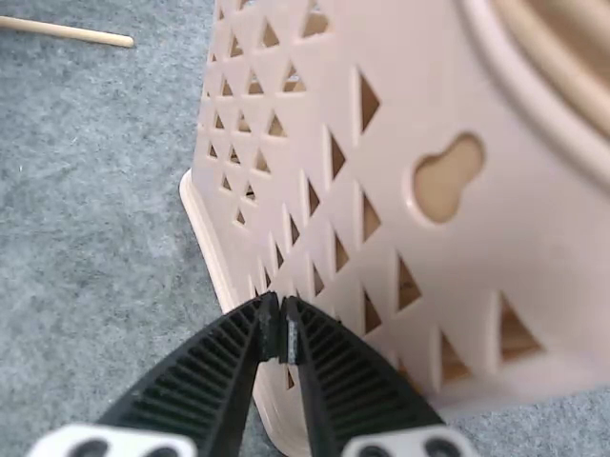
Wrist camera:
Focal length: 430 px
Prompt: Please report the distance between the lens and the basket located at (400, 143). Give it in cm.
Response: 8.0 centimetres

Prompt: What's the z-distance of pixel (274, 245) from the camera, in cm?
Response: 13.9 centimetres

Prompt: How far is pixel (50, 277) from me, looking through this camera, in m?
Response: 0.177 metres

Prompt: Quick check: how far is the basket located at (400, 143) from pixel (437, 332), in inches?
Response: 1.5 inches

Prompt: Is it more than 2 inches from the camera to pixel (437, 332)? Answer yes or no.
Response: yes

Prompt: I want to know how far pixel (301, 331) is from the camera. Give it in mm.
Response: 110 millimetres

